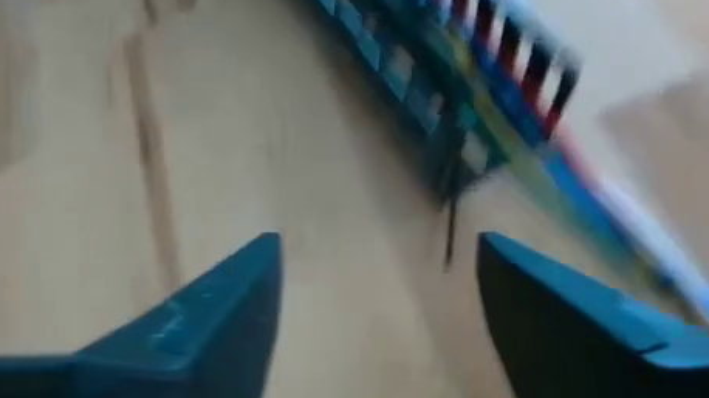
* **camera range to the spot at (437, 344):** 17 cm
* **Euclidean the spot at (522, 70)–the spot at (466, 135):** 3 cm
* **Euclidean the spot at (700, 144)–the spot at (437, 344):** 11 cm
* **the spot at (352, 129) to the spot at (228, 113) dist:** 6 cm
